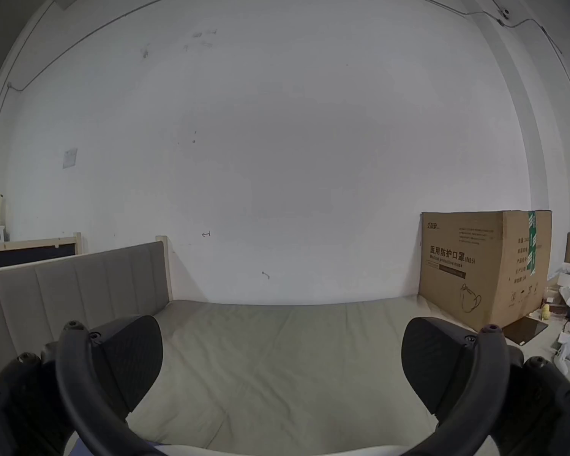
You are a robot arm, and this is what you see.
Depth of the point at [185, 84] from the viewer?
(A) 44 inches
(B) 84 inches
(A)
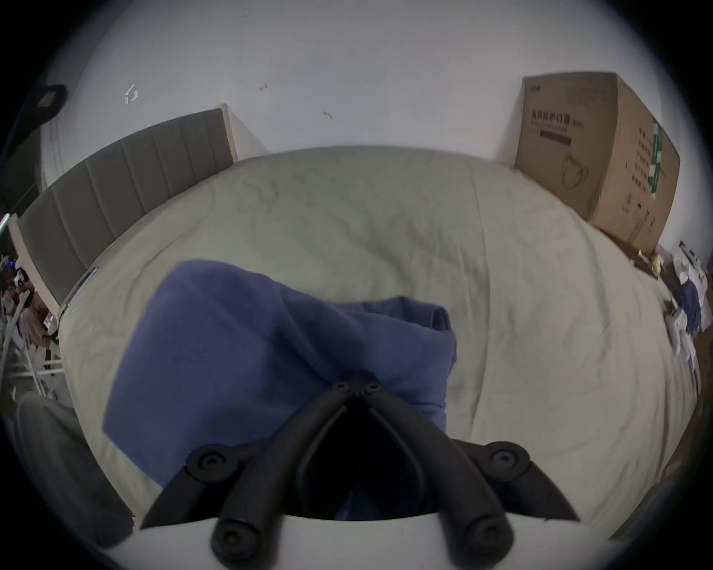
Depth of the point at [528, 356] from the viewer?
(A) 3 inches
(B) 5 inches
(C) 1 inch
(B)
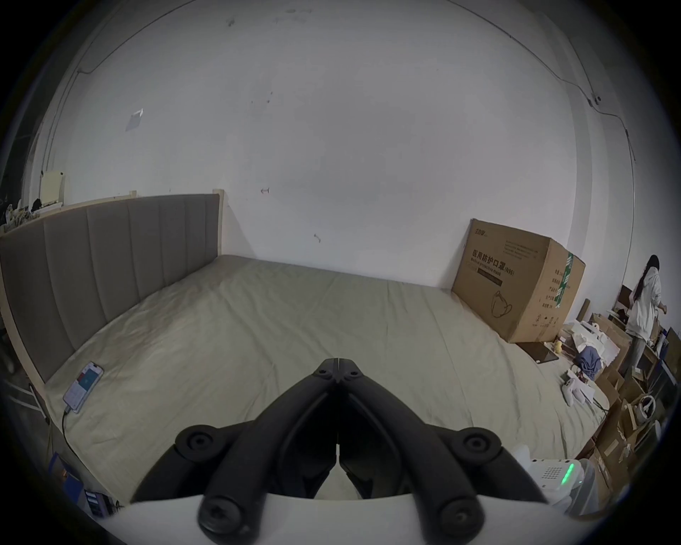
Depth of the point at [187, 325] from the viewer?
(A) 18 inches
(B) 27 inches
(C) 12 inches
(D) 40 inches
(A)
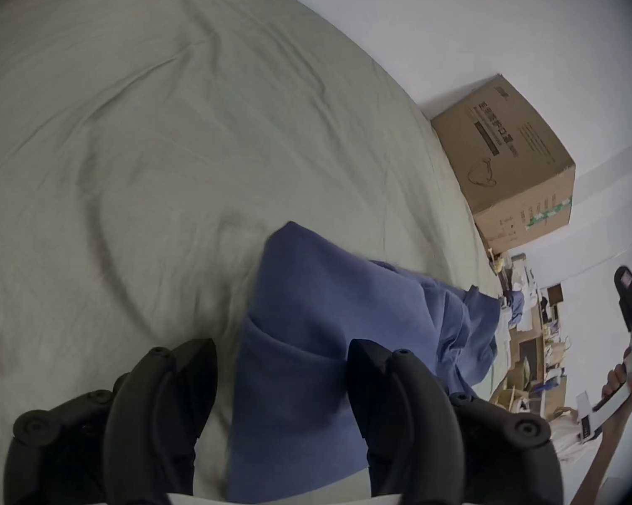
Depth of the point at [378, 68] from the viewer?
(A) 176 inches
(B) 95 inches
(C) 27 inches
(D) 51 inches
(C)
